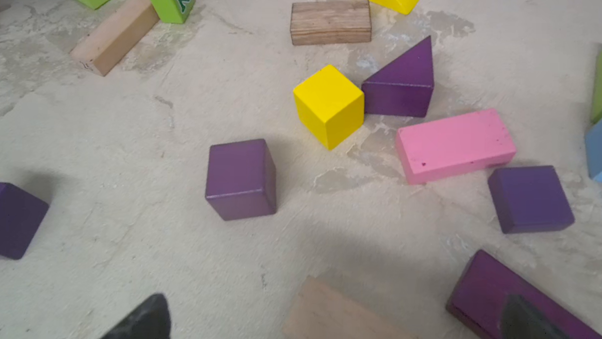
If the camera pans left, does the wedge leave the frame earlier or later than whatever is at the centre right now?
Earlier
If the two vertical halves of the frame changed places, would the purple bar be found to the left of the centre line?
Yes
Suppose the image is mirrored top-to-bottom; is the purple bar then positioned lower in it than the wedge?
No
